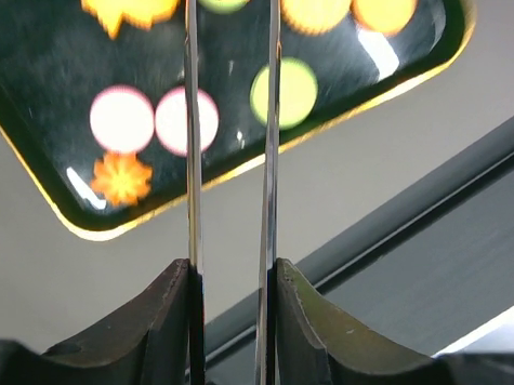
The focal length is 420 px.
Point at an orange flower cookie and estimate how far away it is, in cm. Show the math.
Location: (121, 176)
Endpoints: (98, 161), (145, 195)
Size in pixels = √((145 - 98)² + (195 - 161)²) = 58 px
Physical size ≈ 4.3 cm
Distance = focal length × physical size / size in pixels = 420 × 4.3 / 58 = 31.1 cm
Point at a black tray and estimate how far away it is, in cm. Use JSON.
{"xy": [35, 56], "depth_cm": 28.8}
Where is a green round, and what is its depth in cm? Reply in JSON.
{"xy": [227, 5], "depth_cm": 27.9}
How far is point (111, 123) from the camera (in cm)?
29.9
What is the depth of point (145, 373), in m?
0.08
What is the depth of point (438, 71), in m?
0.31
